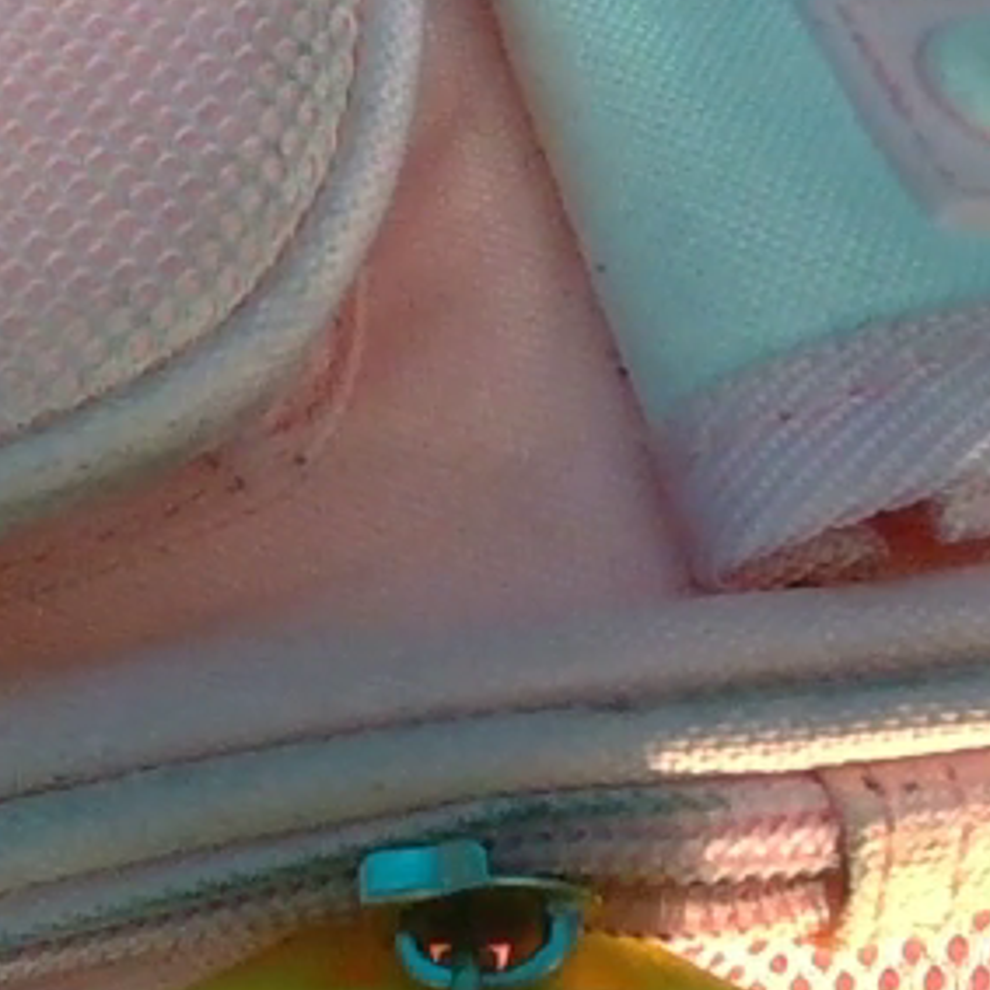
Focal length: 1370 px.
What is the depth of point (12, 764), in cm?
7.9
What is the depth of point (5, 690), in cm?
8.3
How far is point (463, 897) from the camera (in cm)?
8.1
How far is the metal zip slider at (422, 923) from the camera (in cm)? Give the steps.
Physical size ≈ 1.1 cm
Edge pixels: (358, 880), (517, 988)
Size in the image = √((517 - 358)² + (988 - 880)²) = 192 px
Depth = focal length × physical size / size in the image = 1370 × 1.1 / 192 = 7.8 cm
